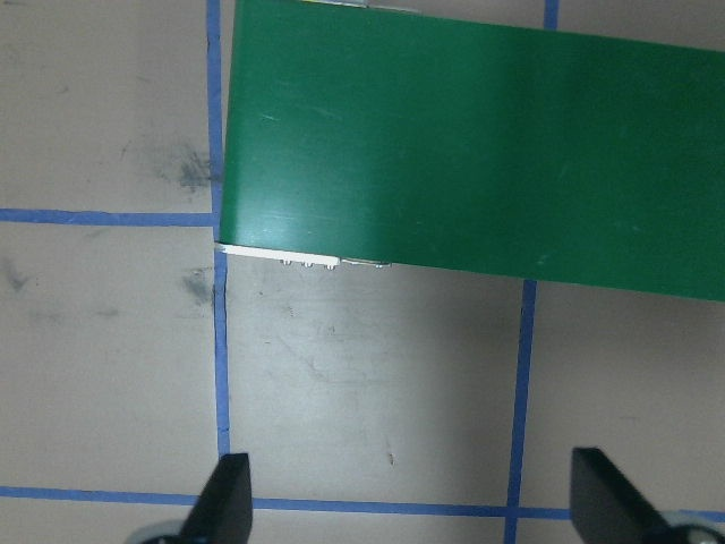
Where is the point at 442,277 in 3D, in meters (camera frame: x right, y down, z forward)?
(0.058, 0.005, 0.409)

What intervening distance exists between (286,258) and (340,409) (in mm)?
155

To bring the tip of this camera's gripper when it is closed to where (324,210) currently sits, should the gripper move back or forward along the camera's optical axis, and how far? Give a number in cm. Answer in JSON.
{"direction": "forward", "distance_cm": 17.3}

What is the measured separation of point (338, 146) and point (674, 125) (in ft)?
0.697

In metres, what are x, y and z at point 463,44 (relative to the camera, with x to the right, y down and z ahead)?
(0.059, -0.138, 0.320)

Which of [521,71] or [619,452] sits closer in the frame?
[521,71]

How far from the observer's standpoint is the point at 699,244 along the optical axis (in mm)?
338

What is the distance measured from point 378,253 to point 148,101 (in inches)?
8.47

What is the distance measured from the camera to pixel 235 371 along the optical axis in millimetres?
427

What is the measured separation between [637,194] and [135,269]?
0.368 meters

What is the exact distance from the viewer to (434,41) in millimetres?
319

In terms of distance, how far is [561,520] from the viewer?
17.39 inches

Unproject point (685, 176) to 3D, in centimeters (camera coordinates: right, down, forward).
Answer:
(20.3, -6.1, 33.3)

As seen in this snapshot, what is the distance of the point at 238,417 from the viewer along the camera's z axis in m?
0.433

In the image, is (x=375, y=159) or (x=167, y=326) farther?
(x=167, y=326)

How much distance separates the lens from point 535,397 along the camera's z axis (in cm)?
42.4

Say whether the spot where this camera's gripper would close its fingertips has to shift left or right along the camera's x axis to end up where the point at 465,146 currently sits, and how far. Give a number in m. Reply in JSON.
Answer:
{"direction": "right", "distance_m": 0.049}

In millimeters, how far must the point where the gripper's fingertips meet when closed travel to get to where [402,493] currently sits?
309

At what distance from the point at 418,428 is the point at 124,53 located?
36.9cm

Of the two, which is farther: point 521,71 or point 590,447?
point 590,447

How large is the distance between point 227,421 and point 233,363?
5.0cm

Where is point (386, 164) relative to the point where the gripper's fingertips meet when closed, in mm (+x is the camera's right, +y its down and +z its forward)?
(0, -125, 170)

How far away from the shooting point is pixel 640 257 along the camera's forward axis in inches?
13.31

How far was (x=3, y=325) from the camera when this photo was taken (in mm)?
425

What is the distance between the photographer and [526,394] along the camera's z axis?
0.424 m
